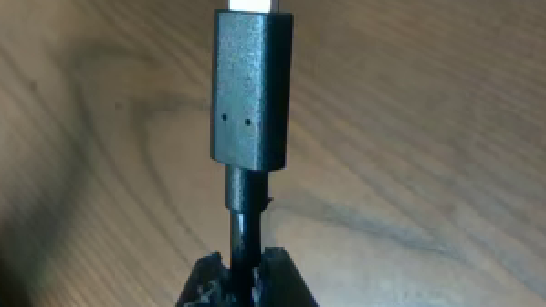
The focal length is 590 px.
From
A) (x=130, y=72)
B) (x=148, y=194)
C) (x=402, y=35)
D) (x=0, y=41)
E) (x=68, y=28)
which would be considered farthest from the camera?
(x=0, y=41)

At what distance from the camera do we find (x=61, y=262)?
38.3 centimetres

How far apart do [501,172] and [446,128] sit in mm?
30

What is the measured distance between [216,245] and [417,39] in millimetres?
151

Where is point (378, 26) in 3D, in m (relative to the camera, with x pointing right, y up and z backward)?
(0.054, 0.066, -0.305)

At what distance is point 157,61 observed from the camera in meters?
0.38

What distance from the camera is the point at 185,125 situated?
355mm

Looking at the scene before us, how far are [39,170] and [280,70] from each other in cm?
36.6

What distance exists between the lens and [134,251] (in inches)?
13.98

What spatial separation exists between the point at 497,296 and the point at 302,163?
108 mm

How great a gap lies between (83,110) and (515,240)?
0.28 meters

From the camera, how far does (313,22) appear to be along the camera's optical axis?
12.77 inches

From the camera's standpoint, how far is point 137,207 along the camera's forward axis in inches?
14.18

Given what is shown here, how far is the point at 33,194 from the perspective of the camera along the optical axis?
0.41 m

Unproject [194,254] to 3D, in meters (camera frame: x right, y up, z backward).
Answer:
(-0.044, -0.055, -0.333)

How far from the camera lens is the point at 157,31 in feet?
1.25

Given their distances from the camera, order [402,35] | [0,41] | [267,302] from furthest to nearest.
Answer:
[0,41] → [402,35] → [267,302]

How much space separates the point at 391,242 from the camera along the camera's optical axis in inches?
11.08

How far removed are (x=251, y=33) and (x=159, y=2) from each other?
32.1 centimetres

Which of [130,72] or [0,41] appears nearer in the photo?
[130,72]

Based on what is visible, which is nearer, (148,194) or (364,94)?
(364,94)

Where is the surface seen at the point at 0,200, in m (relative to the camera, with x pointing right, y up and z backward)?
(-0.200, -0.034, -0.426)
